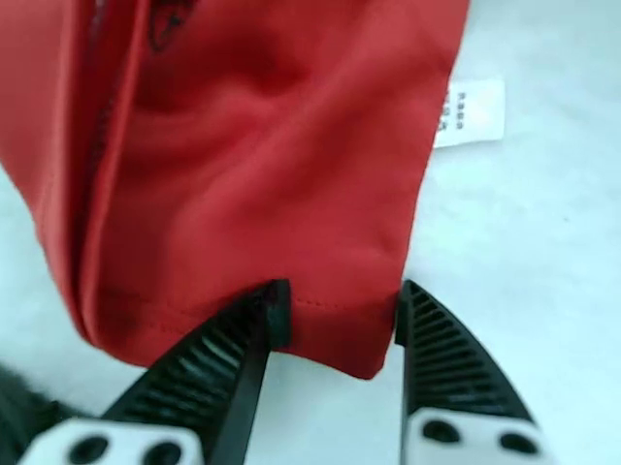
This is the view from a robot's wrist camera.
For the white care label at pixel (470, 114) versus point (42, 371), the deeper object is point (42, 371).
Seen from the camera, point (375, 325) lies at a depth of 5in.
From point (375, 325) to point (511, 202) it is 2in.
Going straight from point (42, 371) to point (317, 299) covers 4in.
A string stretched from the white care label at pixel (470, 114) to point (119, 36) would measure 3in.
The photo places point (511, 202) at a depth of 4in.
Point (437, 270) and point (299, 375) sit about 2in from each other.
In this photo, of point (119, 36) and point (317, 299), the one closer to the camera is point (119, 36).
